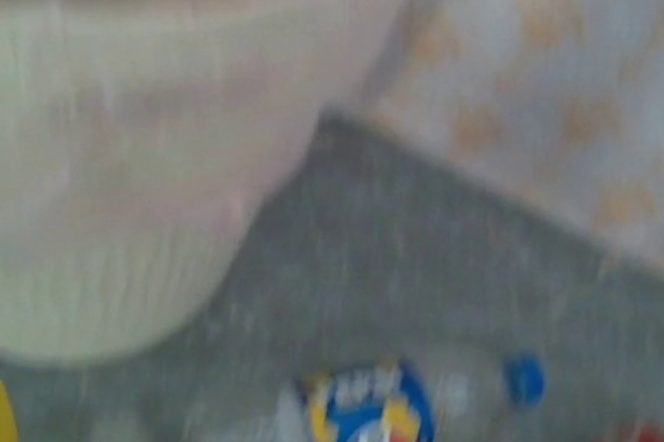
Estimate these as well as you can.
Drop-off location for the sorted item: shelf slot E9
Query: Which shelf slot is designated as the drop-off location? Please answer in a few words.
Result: Shelf slot E9
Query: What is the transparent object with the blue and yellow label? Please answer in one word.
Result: Bottle
Query: What's the straight-line gap from fingertip to the spot @ <57, 266> in inches?
Result: 8.9
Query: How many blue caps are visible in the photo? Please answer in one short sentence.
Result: There is one blue cap visible.
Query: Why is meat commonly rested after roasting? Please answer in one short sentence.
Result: Resting helps the meat retain its juices when it is carved.
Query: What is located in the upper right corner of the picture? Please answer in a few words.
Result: White paper with orange markings
